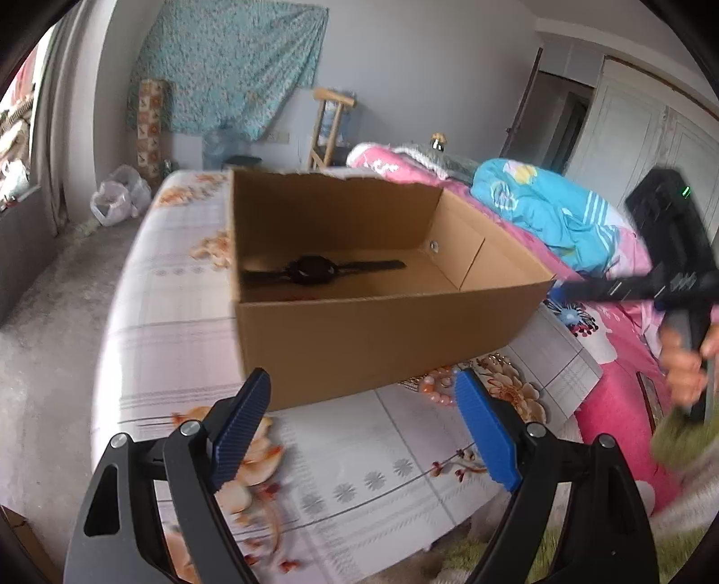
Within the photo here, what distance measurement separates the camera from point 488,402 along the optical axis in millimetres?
82

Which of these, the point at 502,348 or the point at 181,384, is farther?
the point at 502,348

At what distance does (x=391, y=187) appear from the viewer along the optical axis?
1.101 ft

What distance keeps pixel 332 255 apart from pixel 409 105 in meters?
2.171

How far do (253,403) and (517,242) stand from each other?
307 millimetres

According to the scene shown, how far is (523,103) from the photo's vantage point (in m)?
1.651

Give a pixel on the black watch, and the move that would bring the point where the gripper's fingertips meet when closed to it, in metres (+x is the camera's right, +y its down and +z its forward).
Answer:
(310, 270), offset (-0.055, -0.071, 0.172)

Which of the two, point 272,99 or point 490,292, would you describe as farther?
point 272,99

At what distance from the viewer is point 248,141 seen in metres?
1.621

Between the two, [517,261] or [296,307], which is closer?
[296,307]

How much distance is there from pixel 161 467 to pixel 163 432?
0.130 m

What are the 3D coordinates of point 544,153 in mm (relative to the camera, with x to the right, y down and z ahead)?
(2314, -1871, 2521)

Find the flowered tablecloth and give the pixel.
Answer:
(360, 472)

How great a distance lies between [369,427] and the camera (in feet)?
0.650

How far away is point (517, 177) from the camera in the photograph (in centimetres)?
76.0

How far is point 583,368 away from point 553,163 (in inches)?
142.63

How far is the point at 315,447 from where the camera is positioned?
0.176 meters

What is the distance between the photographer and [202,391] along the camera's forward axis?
0.592 ft

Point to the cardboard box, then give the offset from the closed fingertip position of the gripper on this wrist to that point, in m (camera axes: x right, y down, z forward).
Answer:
[382, 333], offset (0.014, -0.016, 0.035)

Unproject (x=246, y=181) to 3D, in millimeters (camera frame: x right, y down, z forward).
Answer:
(-123, -132, 260)
